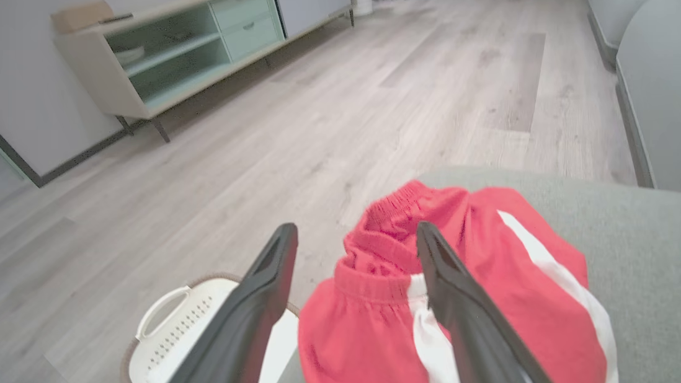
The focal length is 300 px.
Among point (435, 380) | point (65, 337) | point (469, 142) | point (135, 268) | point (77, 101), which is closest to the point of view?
point (435, 380)

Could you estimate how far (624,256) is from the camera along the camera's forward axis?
0.241 metres

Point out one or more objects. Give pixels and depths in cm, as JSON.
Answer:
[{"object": "white perforated plastic laundry basket", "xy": [188, 324], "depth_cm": 62.4}, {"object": "pale wood-plank floor", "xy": [330, 126], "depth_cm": 131.6}]

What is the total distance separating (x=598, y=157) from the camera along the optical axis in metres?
0.869

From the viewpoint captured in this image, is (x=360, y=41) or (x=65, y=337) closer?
(x=65, y=337)

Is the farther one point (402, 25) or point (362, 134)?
point (402, 25)

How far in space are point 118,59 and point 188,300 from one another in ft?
4.107

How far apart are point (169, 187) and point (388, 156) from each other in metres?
0.823

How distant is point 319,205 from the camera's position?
0.933m

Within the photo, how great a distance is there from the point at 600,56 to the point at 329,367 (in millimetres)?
1928

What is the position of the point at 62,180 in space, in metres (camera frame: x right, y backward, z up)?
(-1.260, -1.393, 0.052)

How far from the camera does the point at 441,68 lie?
63.31 inches

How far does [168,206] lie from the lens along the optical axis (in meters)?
1.076

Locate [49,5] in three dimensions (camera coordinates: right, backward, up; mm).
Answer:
(-1207, -1275, 774)

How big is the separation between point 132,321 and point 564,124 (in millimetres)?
1438

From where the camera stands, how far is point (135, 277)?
2.744 feet

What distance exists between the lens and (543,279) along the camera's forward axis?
175 mm

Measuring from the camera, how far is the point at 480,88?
4.430ft
